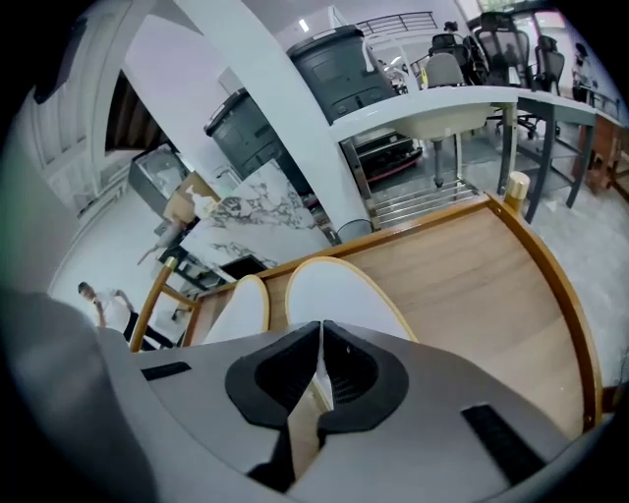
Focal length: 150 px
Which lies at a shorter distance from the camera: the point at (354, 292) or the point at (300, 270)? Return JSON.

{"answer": "point at (354, 292)"}

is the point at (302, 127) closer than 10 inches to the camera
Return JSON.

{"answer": false}

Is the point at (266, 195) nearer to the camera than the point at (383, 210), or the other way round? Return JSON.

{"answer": "point at (266, 195)"}

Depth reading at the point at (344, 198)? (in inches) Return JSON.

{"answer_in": 31.6}

